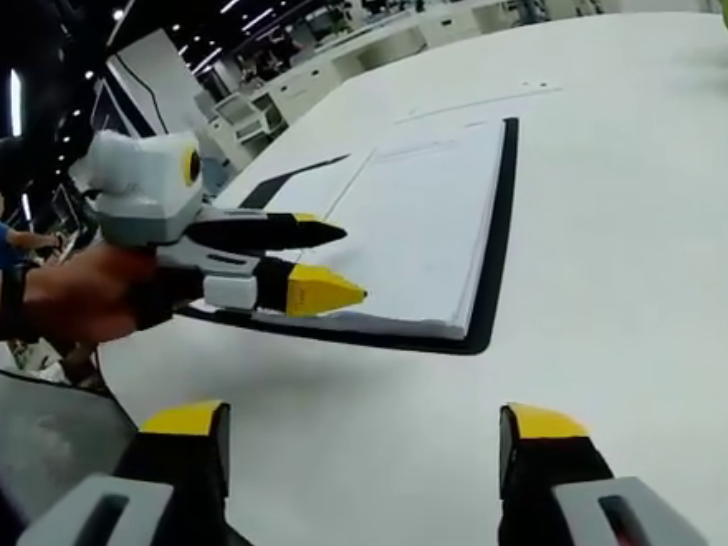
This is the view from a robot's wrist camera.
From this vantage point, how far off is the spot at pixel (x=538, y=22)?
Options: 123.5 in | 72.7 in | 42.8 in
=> 123.5 in
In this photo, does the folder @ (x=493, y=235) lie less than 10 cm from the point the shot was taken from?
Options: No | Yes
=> No
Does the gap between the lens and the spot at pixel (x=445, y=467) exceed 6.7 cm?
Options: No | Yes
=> Yes
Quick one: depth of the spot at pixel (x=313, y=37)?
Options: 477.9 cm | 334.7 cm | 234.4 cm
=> 477.9 cm
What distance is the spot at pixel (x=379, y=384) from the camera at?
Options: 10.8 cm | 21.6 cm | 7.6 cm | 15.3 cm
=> 21.6 cm
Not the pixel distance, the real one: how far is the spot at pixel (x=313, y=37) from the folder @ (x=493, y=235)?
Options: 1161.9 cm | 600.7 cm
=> 600.7 cm
